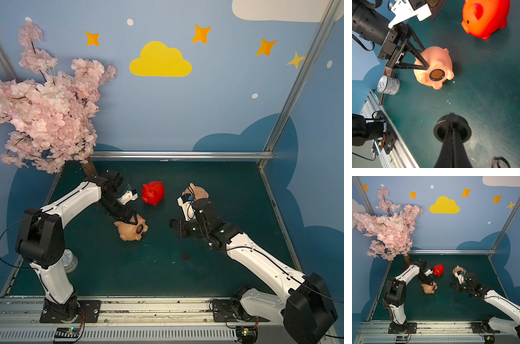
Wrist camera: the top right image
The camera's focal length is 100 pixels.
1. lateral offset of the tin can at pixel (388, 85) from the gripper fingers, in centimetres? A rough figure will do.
left 27 centimetres
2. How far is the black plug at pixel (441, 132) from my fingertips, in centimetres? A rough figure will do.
~1 centimetre
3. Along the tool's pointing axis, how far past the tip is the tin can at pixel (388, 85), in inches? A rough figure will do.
~12 inches
